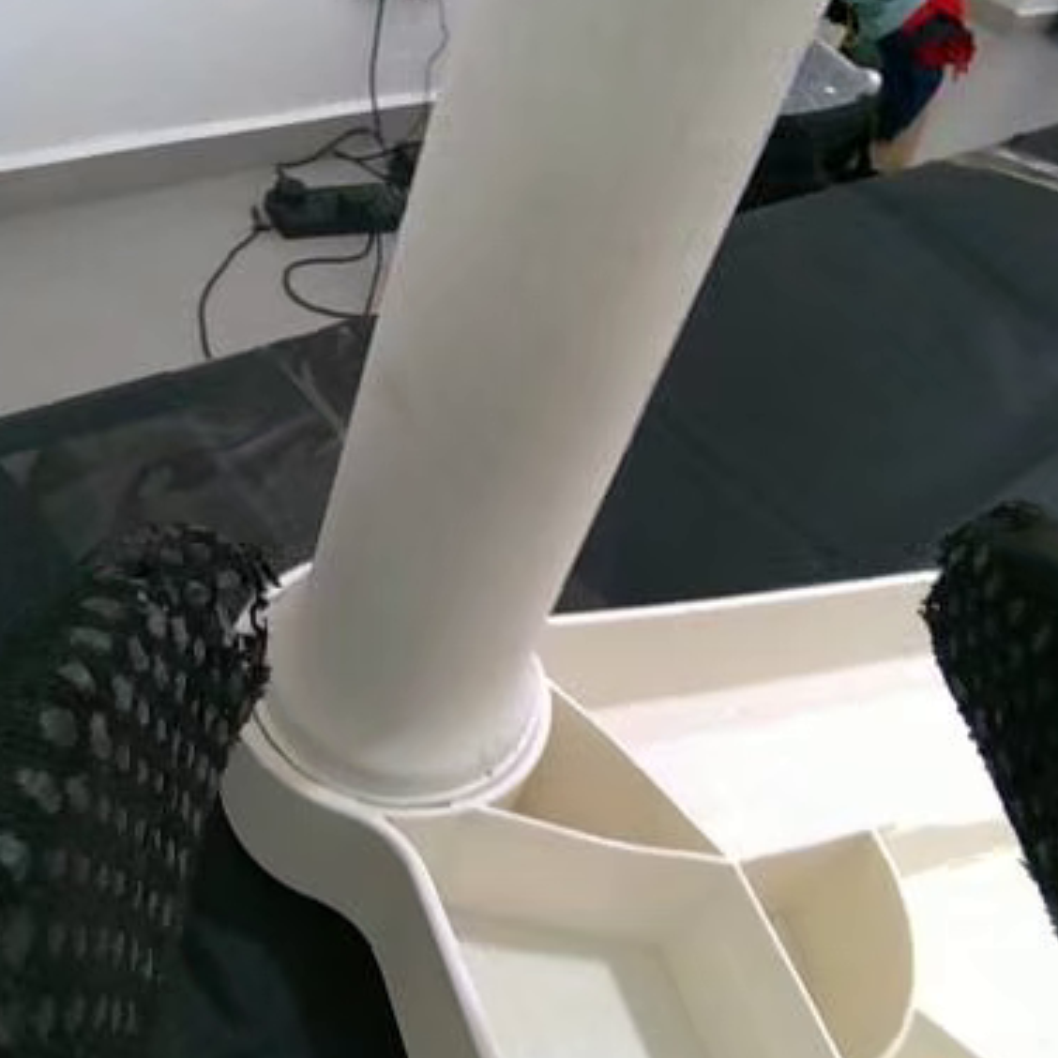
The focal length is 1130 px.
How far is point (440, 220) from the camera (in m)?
0.132
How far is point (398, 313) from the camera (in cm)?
14.1
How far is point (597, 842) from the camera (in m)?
0.178
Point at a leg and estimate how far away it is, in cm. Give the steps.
Location: (586, 234)
Endpoints: (401, 242), (667, 351)
Size in the image = sqrt((667 - 401)^2 + (351 - 242)^2) = 287 px
Physical size ≈ 3.5 cm
Depth = focal length * physical size / size in the image = 1130 * 3.5 / 287 = 13.8 cm
